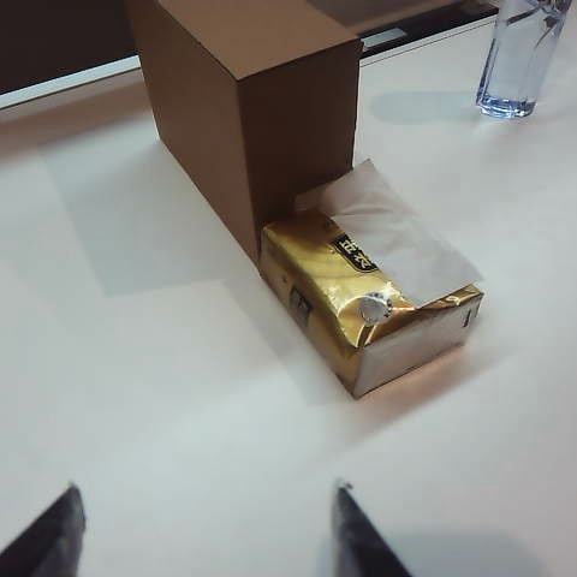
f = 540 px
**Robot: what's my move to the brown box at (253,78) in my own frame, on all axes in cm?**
right: 0.3 centimetres, up: 3.1 centimetres, forward: 28.5 centimetres

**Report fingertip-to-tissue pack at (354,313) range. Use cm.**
26.6 centimetres

